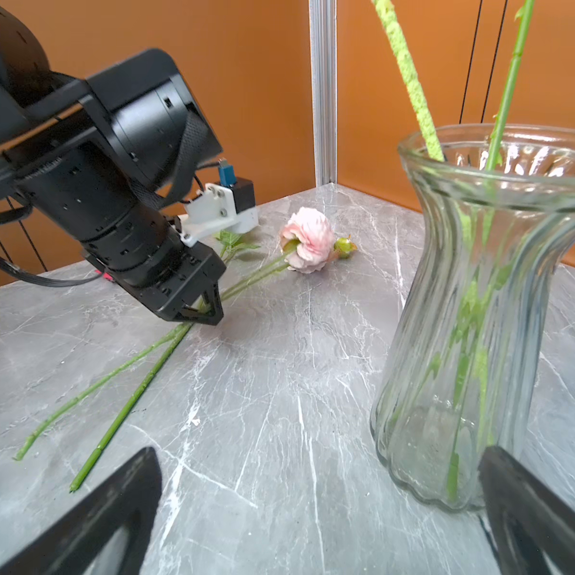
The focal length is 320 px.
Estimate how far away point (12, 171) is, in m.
0.190
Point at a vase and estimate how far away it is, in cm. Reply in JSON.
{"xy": [504, 218], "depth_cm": 11.9}
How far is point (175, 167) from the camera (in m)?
0.211
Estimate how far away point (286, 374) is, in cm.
32.2
